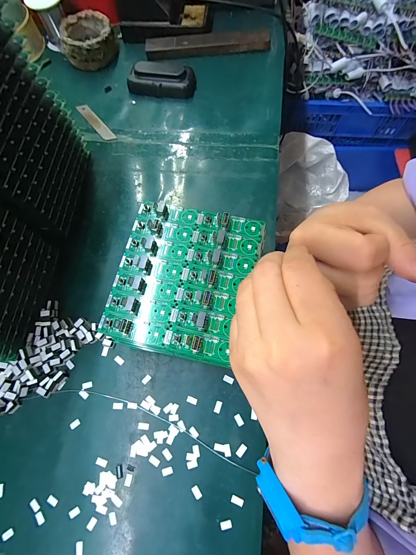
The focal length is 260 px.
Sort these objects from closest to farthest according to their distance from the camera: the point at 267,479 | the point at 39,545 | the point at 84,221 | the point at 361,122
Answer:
the point at 267,479
the point at 39,545
the point at 84,221
the point at 361,122

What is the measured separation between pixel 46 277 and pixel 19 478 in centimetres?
23.2

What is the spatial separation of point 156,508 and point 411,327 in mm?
290

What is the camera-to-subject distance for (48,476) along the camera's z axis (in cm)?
26.3

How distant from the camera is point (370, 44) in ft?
2.67

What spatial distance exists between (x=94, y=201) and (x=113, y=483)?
35.5 centimetres

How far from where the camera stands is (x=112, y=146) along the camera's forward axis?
41.5 centimetres

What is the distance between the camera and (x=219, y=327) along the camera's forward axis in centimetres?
24.3

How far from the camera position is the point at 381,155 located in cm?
101.5

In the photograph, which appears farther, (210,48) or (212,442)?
(210,48)

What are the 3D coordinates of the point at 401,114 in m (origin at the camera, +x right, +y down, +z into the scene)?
(0.621, -0.518, 0.885)

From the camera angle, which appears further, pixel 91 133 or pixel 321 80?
pixel 321 80

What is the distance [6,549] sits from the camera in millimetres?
241

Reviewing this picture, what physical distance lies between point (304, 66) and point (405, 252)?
968mm

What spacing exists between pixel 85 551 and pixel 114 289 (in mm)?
260

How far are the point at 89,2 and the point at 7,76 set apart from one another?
33.6cm

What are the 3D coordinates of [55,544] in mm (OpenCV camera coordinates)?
(-152, 266, 239)

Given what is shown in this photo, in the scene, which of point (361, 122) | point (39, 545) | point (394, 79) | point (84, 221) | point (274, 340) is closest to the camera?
point (274, 340)

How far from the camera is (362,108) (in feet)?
2.89

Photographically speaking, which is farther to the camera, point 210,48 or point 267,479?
point 210,48

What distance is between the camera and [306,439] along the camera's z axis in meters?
0.13

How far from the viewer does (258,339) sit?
0.12 m

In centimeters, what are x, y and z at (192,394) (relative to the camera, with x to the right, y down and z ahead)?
(-1.8, 13.4, 28.6)
